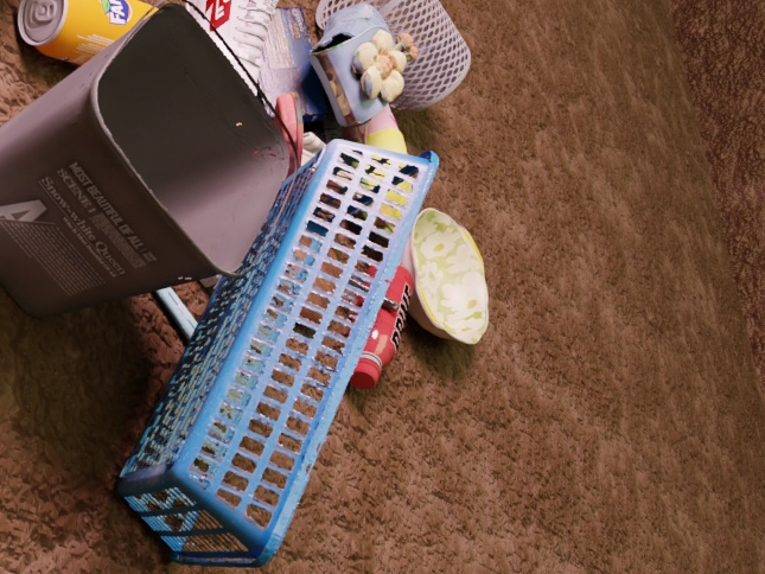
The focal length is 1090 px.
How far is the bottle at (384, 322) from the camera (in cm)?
131.3
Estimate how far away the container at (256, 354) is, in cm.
92.9
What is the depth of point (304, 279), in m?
1.235
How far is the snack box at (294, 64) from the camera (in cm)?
135.1
